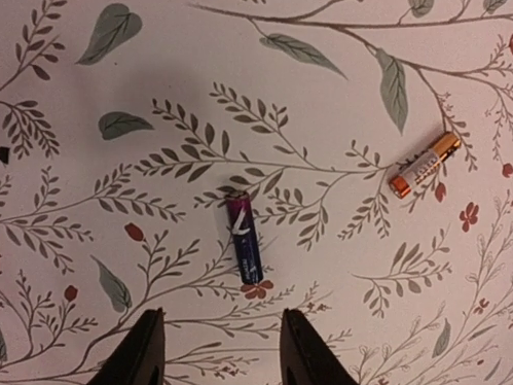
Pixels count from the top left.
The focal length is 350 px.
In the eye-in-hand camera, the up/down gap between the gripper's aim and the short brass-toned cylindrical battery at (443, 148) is 0.024 m up.
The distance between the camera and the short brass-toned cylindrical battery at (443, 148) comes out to 0.146 m.
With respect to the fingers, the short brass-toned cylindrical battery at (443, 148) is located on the right.
